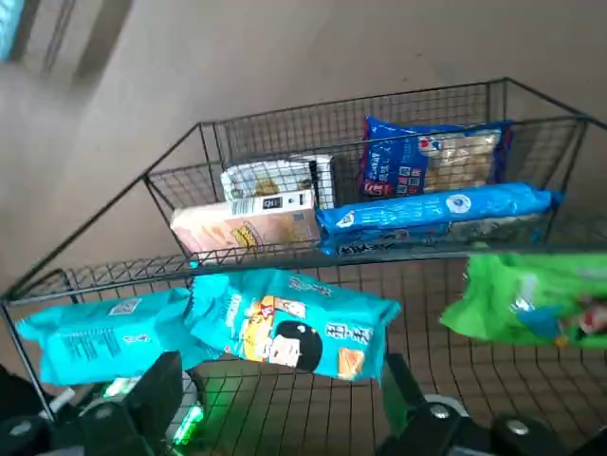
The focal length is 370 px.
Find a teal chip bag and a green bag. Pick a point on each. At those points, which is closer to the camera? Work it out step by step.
Teal chip bag: at (264, 315), depth ≈ 20.4 cm
Green bag: at (524, 299), depth ≈ 17.5 cm
Depths: 17.5 < 20.4
Closer: green bag
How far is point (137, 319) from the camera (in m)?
0.219
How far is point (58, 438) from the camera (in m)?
0.095
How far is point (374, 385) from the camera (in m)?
0.656
